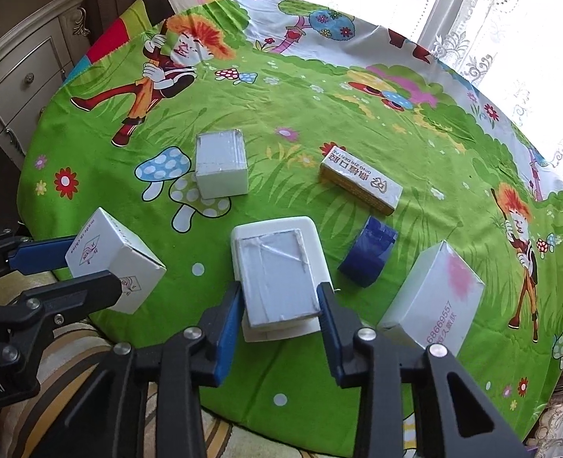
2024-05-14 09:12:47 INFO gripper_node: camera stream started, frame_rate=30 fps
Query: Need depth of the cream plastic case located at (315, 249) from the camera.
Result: Around 6.5 inches.
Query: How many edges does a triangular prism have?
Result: Nine
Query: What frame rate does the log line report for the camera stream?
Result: The log line reports a frame rate of 30 fps.
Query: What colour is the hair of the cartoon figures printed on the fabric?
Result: Orange
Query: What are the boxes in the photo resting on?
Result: A cartoon-print cloth
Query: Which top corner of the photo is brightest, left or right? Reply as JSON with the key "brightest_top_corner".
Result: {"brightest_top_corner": "right"}
